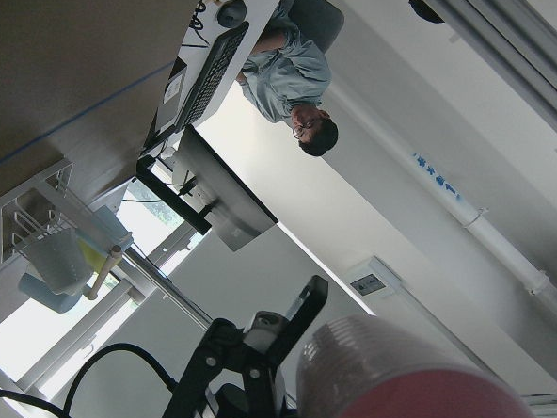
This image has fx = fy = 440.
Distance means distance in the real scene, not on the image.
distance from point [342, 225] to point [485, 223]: 818 mm.
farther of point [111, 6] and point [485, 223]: Point [485, 223].
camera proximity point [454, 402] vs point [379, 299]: Point [454, 402].
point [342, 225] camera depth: 2669 mm.
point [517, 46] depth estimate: 454 mm.
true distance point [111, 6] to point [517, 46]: 444 mm.
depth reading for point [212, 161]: 1050 mm.
